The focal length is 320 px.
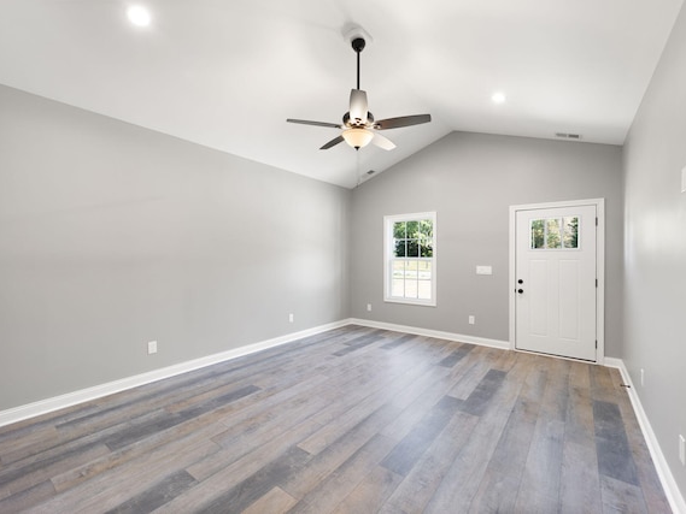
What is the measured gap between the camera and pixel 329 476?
2021mm

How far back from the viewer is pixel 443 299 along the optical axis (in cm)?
536

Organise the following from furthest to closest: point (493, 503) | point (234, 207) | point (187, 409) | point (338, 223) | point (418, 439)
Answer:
point (338, 223) → point (234, 207) → point (187, 409) → point (418, 439) → point (493, 503)

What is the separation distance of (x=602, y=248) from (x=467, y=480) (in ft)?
11.9

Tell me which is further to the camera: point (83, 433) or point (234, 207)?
point (234, 207)

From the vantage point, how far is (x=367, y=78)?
3.44 m

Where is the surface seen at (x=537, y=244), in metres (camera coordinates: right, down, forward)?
(2.78, -0.17, 4.58)

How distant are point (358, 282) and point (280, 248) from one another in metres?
1.97

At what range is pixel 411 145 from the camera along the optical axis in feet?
17.3

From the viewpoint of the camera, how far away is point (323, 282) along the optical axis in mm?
5899

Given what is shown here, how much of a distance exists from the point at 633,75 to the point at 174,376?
5146 millimetres

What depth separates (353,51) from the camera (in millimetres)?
2996

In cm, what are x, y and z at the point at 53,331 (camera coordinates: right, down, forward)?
(-261, 67, 289)

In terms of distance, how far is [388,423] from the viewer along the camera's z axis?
267 cm

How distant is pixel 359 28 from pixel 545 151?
3.25 meters

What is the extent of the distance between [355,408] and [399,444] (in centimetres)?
63

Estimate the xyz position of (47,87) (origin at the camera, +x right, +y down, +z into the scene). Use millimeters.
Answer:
(-2537, -1460, 2755)

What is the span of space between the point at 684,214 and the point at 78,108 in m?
4.66

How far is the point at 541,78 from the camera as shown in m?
2.82

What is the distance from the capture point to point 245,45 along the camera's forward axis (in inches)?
107

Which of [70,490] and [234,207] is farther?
[234,207]

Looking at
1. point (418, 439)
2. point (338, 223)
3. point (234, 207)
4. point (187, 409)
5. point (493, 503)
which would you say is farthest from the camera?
point (338, 223)
